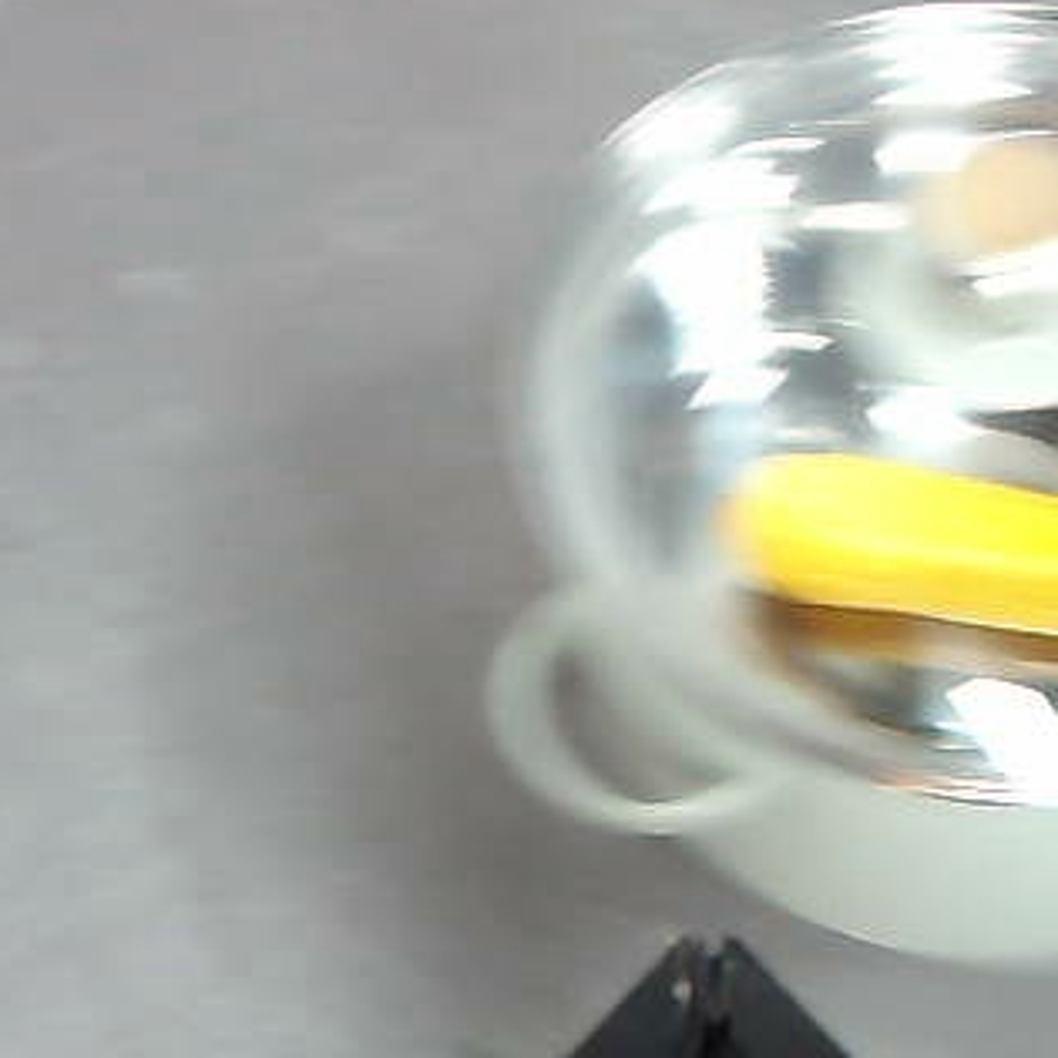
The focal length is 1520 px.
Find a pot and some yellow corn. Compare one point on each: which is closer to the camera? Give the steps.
Pot: at (952, 851), depth ~ 36.3 cm
Yellow corn: at (982, 549), depth ~ 41.8 cm
Compare the depths: 36.3 < 41.8
Closer: pot
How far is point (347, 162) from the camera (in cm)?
62.3
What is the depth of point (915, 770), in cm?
34.0
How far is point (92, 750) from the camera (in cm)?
51.5
